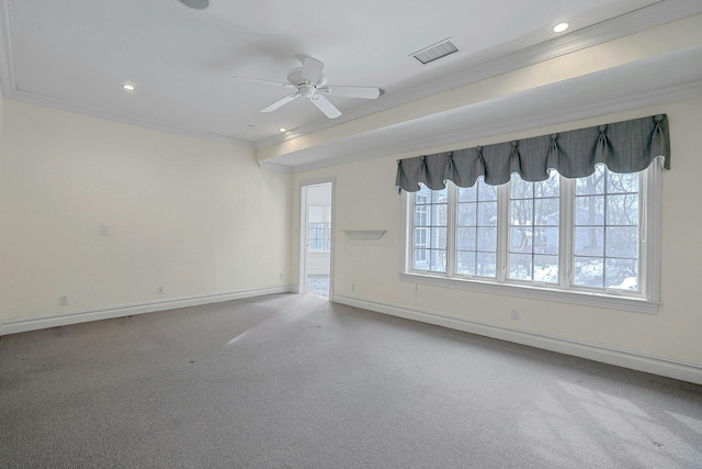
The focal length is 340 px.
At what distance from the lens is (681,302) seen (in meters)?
2.91

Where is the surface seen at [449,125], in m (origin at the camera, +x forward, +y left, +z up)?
(4.00, -1.16, 1.28)

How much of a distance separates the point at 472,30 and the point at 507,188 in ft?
6.37

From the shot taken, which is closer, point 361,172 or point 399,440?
point 399,440

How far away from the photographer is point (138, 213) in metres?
4.84

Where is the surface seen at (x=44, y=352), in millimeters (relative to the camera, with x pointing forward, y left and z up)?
(3352, 3032, -1161)

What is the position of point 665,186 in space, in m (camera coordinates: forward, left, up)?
(2.99, -2.78, 0.43)

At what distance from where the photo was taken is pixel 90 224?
4426 millimetres

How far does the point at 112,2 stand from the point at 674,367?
5.29 m

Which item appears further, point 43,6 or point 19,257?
point 19,257

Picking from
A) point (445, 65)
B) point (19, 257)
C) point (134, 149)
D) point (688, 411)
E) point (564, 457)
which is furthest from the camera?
point (134, 149)

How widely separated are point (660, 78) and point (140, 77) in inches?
187

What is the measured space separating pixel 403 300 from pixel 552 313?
1921 mm

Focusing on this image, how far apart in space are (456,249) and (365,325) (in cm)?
155

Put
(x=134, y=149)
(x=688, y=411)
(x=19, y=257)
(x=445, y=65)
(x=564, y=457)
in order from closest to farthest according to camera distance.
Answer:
(x=564, y=457)
(x=688, y=411)
(x=445, y=65)
(x=19, y=257)
(x=134, y=149)

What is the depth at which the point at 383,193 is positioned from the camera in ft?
17.0

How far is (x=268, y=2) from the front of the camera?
2385 millimetres

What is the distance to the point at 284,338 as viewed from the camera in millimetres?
3854

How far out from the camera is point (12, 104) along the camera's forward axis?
388cm

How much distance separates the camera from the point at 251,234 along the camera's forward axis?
6152mm

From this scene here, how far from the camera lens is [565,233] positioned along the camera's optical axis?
11.7 ft

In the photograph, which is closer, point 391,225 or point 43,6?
point 43,6

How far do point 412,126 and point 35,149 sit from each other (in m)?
4.50
